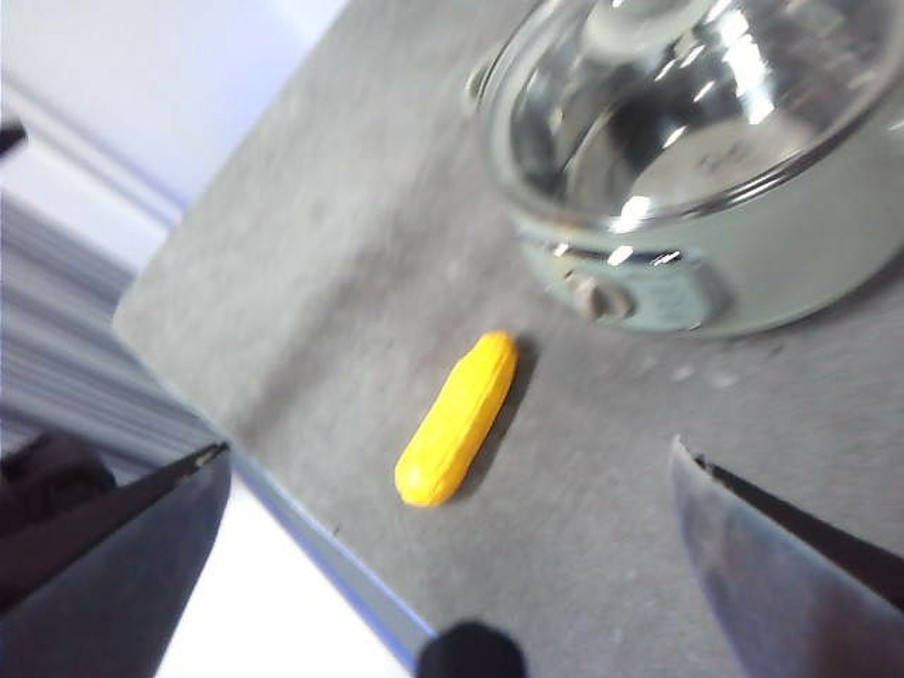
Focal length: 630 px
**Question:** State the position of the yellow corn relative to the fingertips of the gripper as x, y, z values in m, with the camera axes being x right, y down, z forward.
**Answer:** (-0.019, 0.057, 0.285)

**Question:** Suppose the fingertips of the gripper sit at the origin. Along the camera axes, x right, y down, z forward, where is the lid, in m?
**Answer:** (0.119, -0.184, 0.319)

